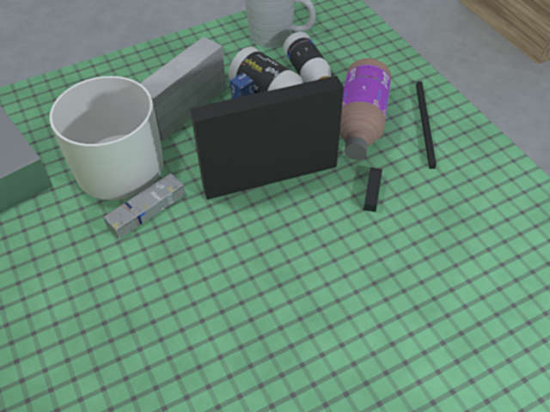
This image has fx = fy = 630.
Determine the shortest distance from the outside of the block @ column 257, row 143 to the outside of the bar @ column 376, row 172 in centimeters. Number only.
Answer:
4
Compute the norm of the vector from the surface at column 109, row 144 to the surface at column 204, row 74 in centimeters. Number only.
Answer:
21
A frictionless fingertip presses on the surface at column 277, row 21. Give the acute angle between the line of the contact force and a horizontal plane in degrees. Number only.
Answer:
4
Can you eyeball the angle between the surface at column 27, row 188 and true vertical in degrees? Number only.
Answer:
0
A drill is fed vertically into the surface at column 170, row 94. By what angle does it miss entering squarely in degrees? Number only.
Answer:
90
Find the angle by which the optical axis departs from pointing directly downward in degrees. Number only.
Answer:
38
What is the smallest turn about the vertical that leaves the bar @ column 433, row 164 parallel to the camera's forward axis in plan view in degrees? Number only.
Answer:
3
